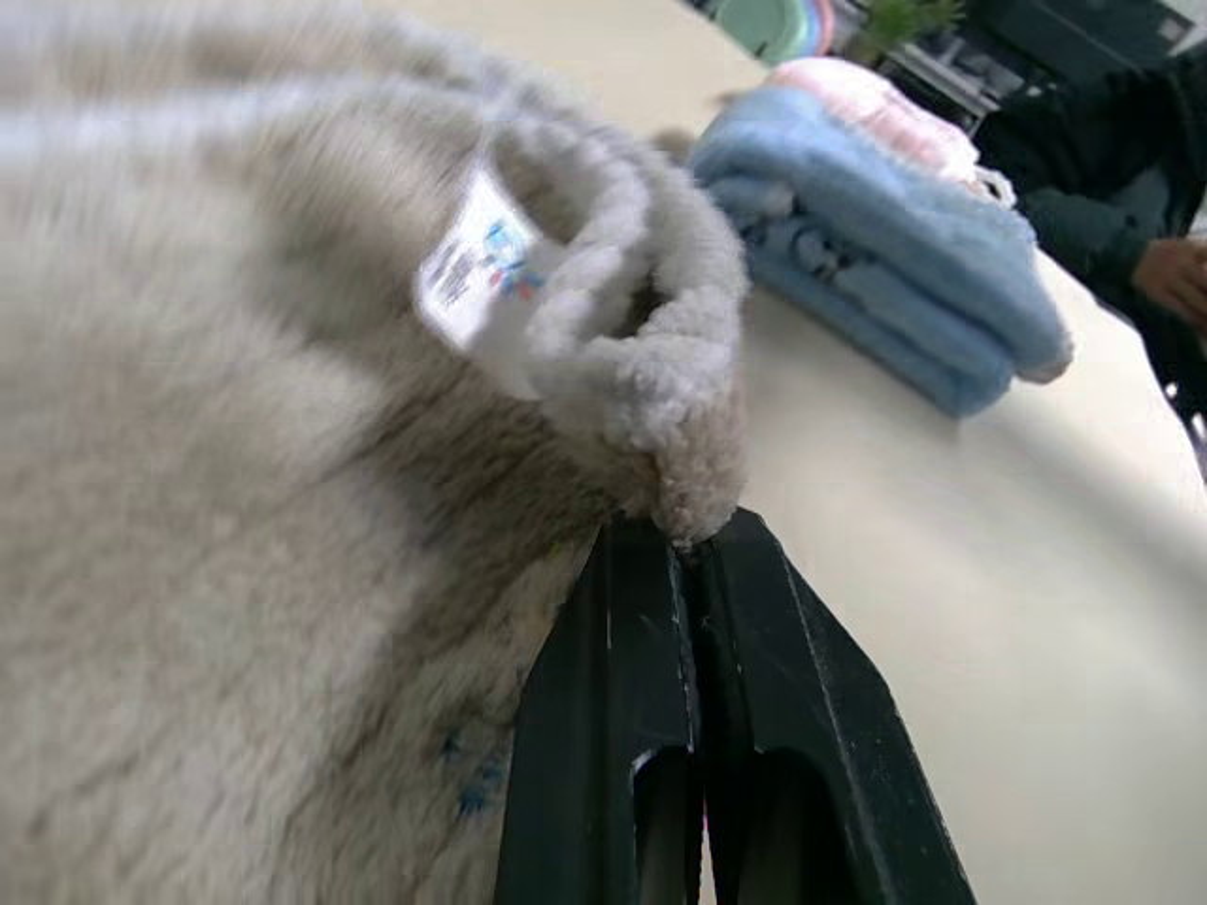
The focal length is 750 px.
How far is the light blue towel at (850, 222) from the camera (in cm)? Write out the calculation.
Real size ≈ 15.3 cm
Opposite edges: (711, 125), (1062, 370)
Size in pixels = sqrt((1062 - 711)^2 + (370 - 125)^2) = 428 px
Distance from the camera = focal length * real size / size in pixels = 750 * 15.3 / 428 = 26.8 cm
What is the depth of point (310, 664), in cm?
7.9
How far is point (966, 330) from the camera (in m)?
0.260
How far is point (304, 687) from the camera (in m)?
0.077
